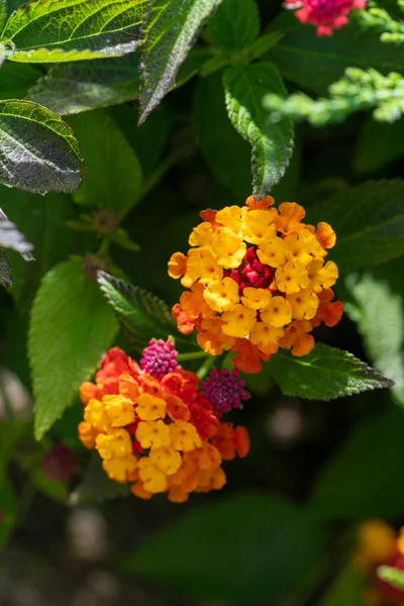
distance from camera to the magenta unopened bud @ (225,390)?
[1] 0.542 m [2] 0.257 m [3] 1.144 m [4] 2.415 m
[2]
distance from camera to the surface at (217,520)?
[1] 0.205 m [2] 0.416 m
[2]
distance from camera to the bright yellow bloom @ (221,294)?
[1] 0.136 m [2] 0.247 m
[2]
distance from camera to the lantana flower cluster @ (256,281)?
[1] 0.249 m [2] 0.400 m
[1]
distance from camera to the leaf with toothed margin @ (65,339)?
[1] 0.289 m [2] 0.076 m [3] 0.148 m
[1]
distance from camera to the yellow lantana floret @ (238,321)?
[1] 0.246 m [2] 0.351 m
[1]
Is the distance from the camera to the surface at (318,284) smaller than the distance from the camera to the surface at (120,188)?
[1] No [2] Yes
[2]
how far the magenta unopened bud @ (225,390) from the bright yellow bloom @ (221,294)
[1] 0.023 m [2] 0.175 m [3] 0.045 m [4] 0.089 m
[1]
